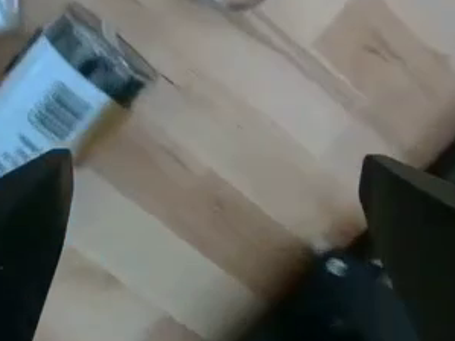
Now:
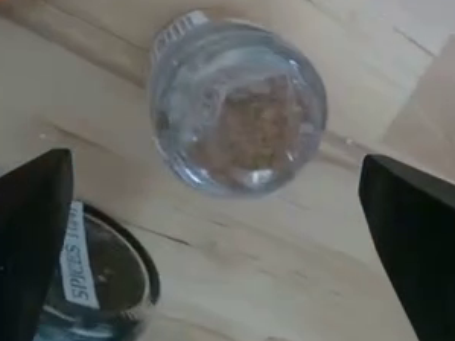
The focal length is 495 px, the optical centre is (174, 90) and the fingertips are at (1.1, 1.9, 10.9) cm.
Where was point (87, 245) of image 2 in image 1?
[118, 45]
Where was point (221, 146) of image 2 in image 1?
out of view
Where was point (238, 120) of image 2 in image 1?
out of view
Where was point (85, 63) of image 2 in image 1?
out of view
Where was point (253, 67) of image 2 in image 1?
out of view
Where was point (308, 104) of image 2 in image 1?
out of view
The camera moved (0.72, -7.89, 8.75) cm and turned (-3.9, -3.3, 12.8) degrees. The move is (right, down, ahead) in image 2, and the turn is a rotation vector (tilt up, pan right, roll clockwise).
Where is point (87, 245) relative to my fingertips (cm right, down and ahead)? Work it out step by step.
Match in image 1: (118, 45)
Lens distortion: small
With the camera's turn undone = (118, 45) rotated by (3.9, 3.3, -12.8) degrees = (134, 22)
Shift in y = 22 - 245 = -223 px
Pixels from centre = 22 - 90 = -68 px
Depth = (focal length · move down - pixels from centre · move ahead) / shift = (495 · (-7.89) - (-68) · 8.75) / (-223) = (-3905.55 - (-595)) / (-223) = -3310.55 / (-223) = 14.8 cm
Right of the camera = (x - centre x) · depth / focal length = (87 - 174) · 14.8 / 495 = -2.6 cm
Down from the camera = (y - centre y) · depth / focal length = (245 - 90) · 14.8 / 495 = 4.6 cm
Offset = (right, down, depth) - fingertips = (-2.6, 4.6, 14.8) - (1.1, 1.9, 10.9) = (-3.7, 2.7, 3.9) cm
Between the fingers? no
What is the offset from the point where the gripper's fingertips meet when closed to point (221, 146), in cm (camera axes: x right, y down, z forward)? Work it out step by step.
Match in image 1: out of view, so can't triangulate
Depth by eye ≈ 10.6 cm
Right of the camera = (x - centre x) · depth / focal length = (221 - 174) · 10.6 / 495 = 1.0 cm
Down from the camera = (y - centre y) · depth / focal length = (146 - 90) · 10.6 / 495 = 1.2 cm
Offset = (right, down, depth) - fingertips = (1.0, 1.2, 10.6) - (1.1, 1.9, 10.9) = (-0.1, -0.7, -0.3) cm
Between the fingers? yes
